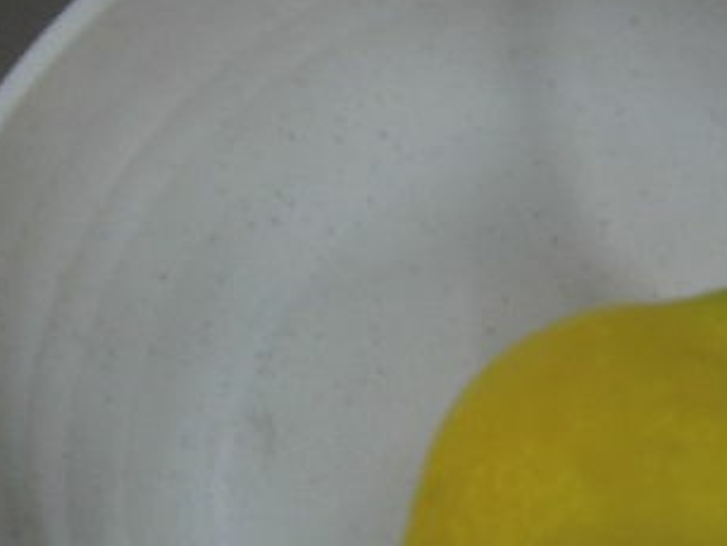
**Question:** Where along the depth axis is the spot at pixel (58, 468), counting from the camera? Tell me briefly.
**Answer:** The camera is 17.2cm from the spot at pixel (58, 468).

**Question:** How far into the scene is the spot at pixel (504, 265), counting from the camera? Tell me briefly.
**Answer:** I'd say 16.4cm.

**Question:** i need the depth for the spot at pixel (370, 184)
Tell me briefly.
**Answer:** About 16.3cm.

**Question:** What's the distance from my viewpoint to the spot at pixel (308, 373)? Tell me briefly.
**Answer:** Maybe 17.0cm.

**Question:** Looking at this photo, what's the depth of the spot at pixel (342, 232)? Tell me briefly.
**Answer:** About 16.5cm from the camera.

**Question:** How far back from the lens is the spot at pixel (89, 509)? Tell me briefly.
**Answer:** It's about 17.4cm away.

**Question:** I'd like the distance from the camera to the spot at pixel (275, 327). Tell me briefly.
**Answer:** Maybe 16.9cm.

